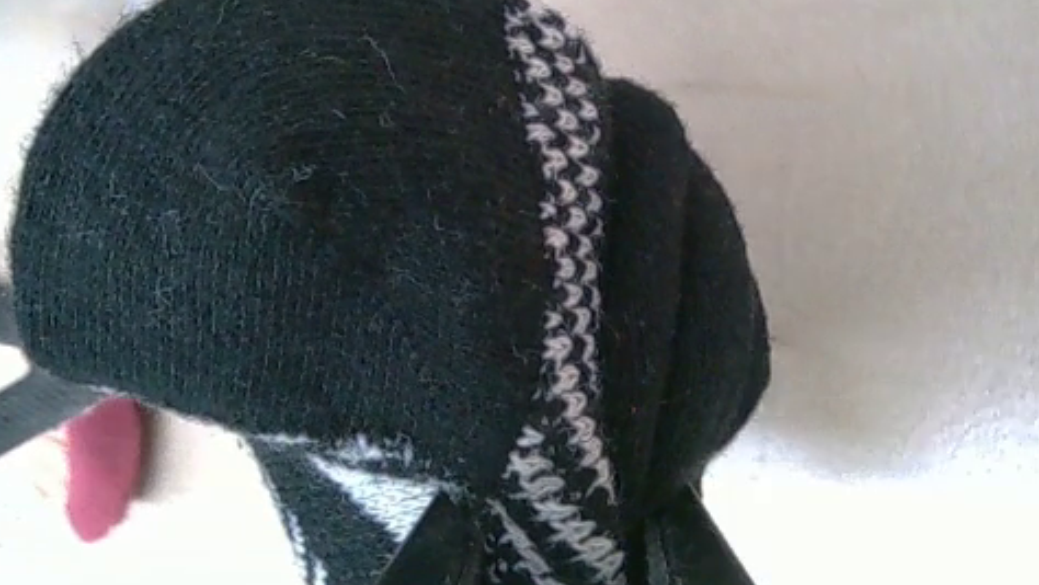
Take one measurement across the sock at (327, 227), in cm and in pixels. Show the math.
Real span ≈ 5.9 cm
Edges: (105, 43), (660, 503)
Span in pixels = √((660 - 105)² + (503 - 43)²) = 721 px
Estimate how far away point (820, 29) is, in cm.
13.7
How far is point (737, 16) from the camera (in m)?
0.145
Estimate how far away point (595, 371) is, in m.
0.071
